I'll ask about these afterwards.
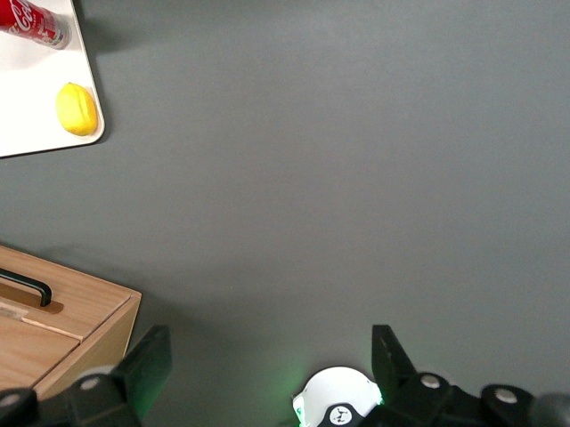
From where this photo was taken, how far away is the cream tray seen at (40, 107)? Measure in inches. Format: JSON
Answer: {"result_in": 22.8}
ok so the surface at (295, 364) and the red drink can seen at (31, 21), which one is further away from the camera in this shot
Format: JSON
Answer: {"result": "surface at (295, 364)"}
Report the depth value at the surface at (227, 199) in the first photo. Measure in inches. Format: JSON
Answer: {"result_in": 24.5}
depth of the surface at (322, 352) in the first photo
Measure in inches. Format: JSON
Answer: {"result_in": 27.6}
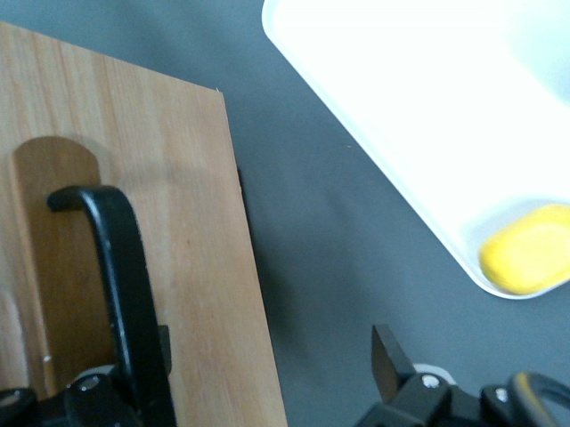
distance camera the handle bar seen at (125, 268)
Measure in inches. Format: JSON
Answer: {"result_in": 4.4}
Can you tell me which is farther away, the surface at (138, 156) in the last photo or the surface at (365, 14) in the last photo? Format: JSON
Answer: {"result": "surface at (365, 14) in the last photo"}
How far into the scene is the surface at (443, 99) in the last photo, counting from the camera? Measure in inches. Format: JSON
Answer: {"result_in": 11.6}
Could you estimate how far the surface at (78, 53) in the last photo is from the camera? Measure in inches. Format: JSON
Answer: {"result_in": 7.1}
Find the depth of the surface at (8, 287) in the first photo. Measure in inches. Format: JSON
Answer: {"result_in": 21.0}
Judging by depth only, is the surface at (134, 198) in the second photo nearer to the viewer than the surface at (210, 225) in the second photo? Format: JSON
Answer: {"result": true}
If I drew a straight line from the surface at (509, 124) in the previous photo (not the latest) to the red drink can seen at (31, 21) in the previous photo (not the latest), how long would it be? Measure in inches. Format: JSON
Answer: {"result_in": 30.3}
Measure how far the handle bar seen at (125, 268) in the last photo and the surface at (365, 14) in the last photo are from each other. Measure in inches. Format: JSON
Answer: {"result_in": 12.6}
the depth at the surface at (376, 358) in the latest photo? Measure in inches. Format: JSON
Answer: {"result_in": 5.1}
